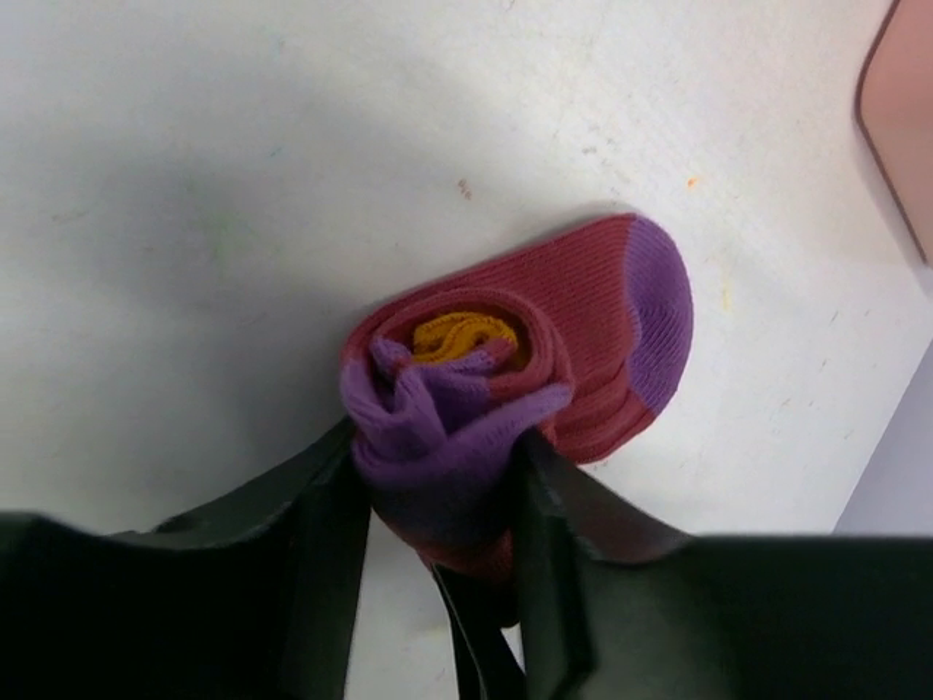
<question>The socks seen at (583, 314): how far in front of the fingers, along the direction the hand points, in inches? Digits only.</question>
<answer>1.6</answer>
